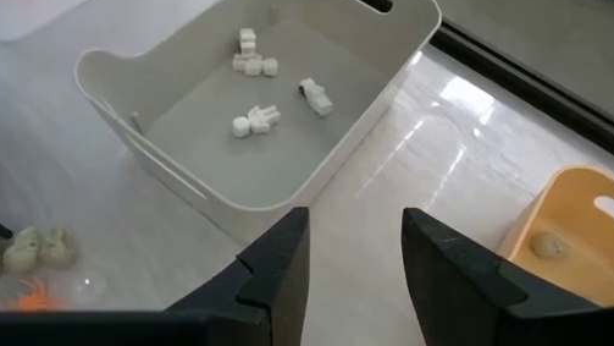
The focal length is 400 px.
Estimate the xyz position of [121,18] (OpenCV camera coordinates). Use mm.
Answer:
(-153, -127, 331)

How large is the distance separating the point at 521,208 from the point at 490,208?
2.5cm

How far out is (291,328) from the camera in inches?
3.03

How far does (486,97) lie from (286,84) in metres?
0.169

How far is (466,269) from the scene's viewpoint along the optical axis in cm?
7.1

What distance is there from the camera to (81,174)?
0.265 metres

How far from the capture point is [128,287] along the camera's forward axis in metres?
0.235

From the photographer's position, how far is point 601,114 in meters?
0.309

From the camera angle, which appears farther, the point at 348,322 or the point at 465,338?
the point at 348,322

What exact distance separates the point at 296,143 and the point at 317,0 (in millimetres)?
119

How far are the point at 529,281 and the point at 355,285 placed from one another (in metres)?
0.187

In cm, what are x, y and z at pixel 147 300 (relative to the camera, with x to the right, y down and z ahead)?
(-9.1, 7.2, 23.3)

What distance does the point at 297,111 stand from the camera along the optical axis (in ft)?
0.975

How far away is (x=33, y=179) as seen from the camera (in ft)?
0.855

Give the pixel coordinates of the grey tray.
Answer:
[171, 154]

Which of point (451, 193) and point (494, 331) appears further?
point (451, 193)

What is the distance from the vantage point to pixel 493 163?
296 mm

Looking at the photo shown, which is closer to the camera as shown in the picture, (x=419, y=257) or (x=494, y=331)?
(x=494, y=331)
